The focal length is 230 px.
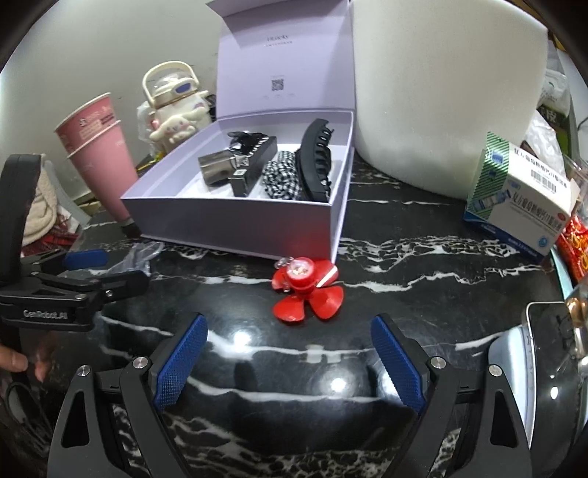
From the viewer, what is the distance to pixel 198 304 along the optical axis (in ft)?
0.537

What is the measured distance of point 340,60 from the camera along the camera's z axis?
227 mm

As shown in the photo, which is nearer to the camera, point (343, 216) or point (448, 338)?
point (448, 338)

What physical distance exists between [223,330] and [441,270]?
173 millimetres

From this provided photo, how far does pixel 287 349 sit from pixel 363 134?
0.263 m

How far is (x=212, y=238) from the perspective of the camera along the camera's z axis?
0.622 ft

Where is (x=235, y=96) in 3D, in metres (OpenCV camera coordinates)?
(-0.087, -0.247, 0.295)

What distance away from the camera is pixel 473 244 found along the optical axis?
162 millimetres

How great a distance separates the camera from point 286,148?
316mm

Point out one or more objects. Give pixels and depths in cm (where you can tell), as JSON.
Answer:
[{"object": "large white foam block", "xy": [441, 92], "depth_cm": 13.8}, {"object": "medicine carton", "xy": [522, 195]}, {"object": "red flower-shaped clip", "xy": [307, 291], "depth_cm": 14.2}, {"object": "phone", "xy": [544, 364]}]

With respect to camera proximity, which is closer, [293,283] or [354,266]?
[293,283]

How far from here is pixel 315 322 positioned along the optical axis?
5.66 inches

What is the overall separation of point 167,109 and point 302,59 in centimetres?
22.0

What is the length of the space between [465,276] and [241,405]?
0.191m

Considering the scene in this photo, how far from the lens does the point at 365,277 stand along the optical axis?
161 millimetres

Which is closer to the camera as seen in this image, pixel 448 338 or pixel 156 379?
pixel 156 379

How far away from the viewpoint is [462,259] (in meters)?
0.155

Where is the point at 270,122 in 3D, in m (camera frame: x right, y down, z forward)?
(-0.029, -0.195, 0.306)
